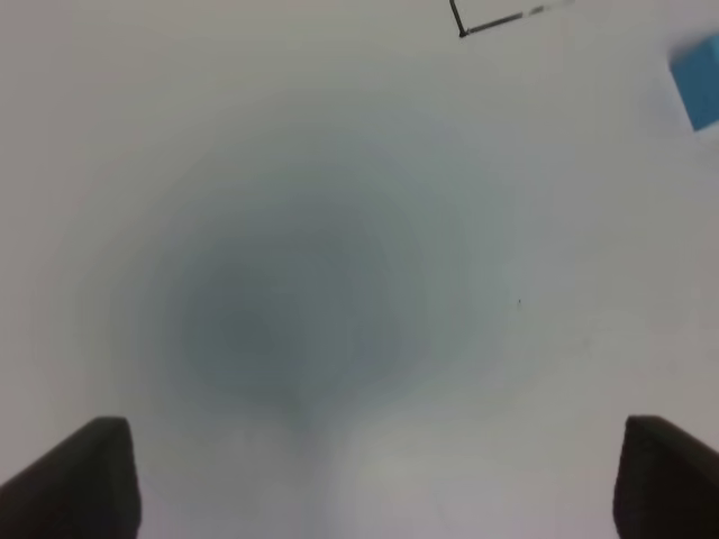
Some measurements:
camera depth of the spot at (263, 487) (centimeters) = 35
line length the spot at (547, 303) to the spot at (267, 253) (centimeters) = 15
the spot at (225, 343) camera distance (centimeters) = 35
estimated depth of the spot at (73, 492) (centimeters) = 10
viewer distance to the spot at (547, 303) (centimeters) = 36
